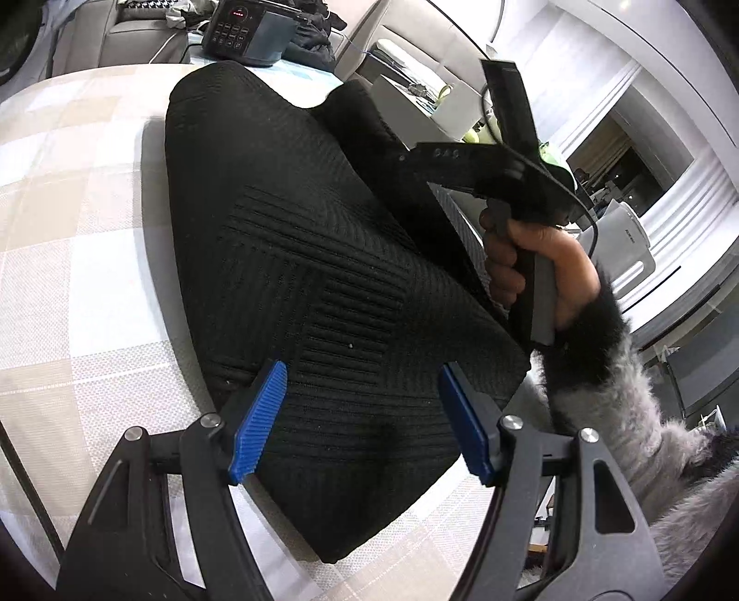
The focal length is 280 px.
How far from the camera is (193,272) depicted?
0.122m

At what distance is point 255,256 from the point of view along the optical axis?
130mm

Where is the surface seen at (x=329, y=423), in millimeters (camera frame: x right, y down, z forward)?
(-16, 60, 122)

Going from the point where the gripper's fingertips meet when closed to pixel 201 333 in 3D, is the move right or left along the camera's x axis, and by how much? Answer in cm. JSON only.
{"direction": "left", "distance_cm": 7.3}

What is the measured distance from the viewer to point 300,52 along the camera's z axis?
0.815 meters

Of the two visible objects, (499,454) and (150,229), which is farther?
(150,229)

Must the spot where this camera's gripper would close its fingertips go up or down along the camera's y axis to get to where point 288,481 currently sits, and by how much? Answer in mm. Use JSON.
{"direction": "down", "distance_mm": 47}

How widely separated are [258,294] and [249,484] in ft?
0.308

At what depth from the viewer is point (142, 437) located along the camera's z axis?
5.8 centimetres

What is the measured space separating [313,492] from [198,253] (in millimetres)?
124

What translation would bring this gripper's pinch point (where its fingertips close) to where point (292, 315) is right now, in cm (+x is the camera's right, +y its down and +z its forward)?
(-3.3, -2.5, 0.2)

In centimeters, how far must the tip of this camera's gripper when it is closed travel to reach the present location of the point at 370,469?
5.1

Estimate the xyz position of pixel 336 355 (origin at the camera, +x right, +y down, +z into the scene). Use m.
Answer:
(-0.013, 0.030, 0.137)

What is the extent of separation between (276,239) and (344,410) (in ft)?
0.294

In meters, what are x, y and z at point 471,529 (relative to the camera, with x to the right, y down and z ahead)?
(0.079, 0.171, 0.144)

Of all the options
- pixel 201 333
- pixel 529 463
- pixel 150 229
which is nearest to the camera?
pixel 529 463

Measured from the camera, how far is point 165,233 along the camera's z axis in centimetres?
15.4

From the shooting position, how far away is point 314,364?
5.17 inches

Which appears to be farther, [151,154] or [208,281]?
[151,154]

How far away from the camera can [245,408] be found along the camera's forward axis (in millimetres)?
81

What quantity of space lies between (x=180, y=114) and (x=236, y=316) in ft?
0.565

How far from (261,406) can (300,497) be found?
0.053m

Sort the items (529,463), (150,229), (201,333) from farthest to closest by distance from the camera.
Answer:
(150,229), (201,333), (529,463)

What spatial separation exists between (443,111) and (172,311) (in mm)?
699

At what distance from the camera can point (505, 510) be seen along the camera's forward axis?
0.047 meters

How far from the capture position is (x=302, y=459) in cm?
10.8

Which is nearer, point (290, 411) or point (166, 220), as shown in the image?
point (290, 411)
